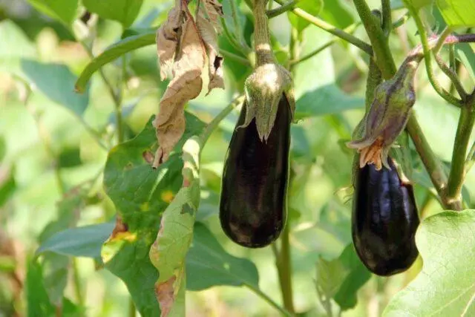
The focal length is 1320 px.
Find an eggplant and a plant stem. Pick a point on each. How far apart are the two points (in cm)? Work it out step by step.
Eggplant: pixel (257, 181), depth ≈ 104.0 cm
Plant stem: pixel (460, 156), depth ≈ 105.6 cm
Offset in the image plane ≈ 16.5 cm
Depth offset = 105.6 − 104.0 = 1.6 cm
Total distance = √(offset in the image plane² + depth offset²) = √(16.5² + 1.6²) = 16.6 cm
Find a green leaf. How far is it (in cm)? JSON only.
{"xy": [113, 56], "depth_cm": 115.5}
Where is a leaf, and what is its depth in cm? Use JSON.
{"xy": [179, 91], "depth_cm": 97.7}
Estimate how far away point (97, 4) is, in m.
1.30
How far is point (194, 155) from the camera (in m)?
1.08
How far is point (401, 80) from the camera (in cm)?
99.1
